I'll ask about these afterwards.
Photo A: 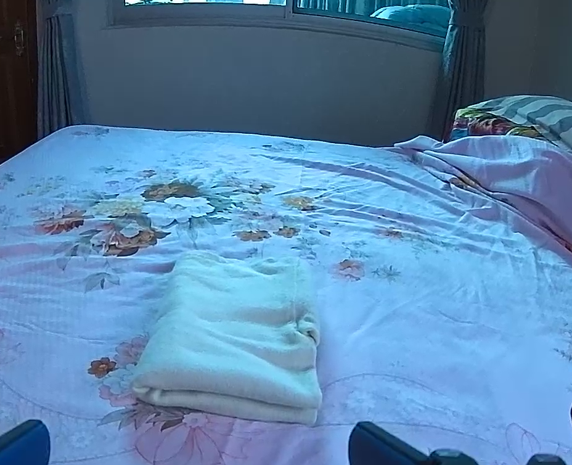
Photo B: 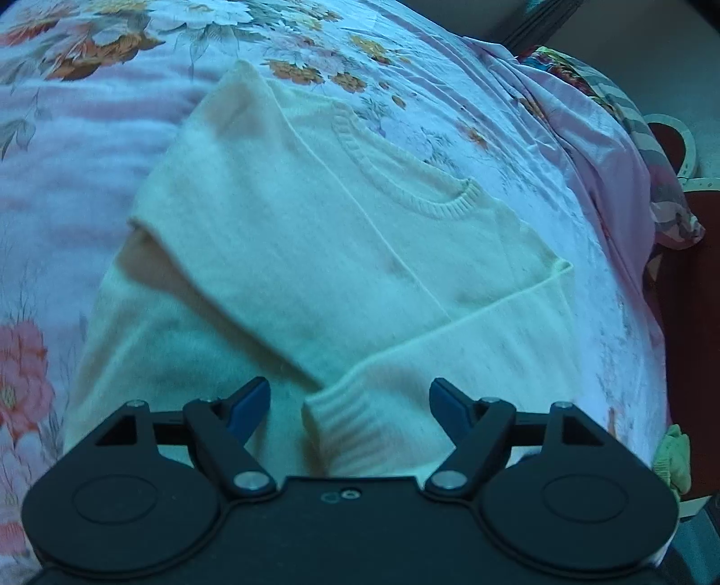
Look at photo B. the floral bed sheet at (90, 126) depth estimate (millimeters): 157
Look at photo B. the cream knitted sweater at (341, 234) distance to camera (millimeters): 221
